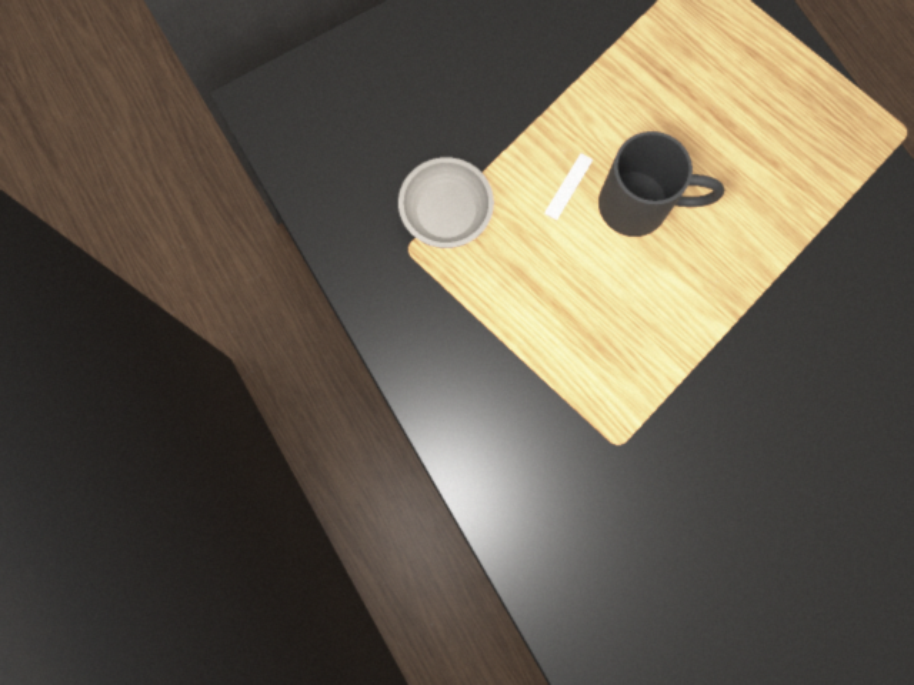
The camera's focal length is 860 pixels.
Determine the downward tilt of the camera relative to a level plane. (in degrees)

78

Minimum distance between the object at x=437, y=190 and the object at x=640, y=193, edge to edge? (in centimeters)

9.8

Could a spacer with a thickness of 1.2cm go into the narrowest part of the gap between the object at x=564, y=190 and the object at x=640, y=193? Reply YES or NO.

YES

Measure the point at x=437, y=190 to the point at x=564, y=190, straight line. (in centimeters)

11.7

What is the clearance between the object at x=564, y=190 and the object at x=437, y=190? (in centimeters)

5.1

